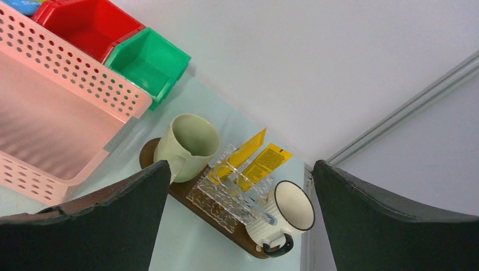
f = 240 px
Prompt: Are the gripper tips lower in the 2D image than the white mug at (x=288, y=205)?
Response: no

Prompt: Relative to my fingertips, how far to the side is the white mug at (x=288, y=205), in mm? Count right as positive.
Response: 82

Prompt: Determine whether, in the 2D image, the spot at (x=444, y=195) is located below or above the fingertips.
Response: below

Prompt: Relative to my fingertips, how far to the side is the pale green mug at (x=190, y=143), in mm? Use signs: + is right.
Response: -89

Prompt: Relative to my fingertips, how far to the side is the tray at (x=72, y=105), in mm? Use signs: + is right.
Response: -286

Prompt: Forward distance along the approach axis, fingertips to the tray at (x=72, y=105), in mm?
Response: 217

